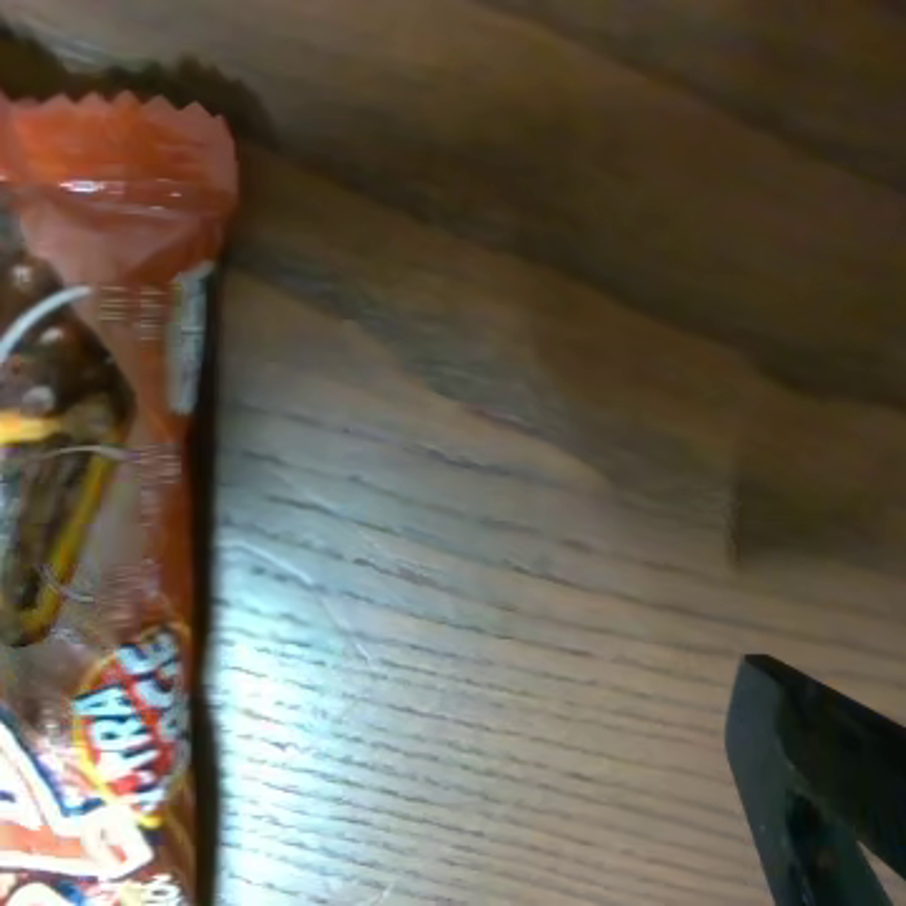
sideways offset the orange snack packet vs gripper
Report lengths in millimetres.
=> 35 millimeters left
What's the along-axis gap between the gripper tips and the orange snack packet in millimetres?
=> 17 millimeters
